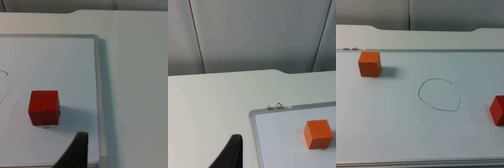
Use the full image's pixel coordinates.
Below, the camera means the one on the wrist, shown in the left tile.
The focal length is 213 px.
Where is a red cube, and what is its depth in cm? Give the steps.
Position in the image: (44, 107)
Endpoints: (43, 90), (44, 125)
Apparent span = sqrt((44 - 43)^2 + (125 - 90)^2) = 35 px
Actual span: about 6.6 cm
Distance from the camera = focal length * actual span / apparent span = 213 * 6.6 / 35 = 40.2 cm
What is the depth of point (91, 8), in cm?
76.7
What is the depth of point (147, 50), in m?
0.59
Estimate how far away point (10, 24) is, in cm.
65.9
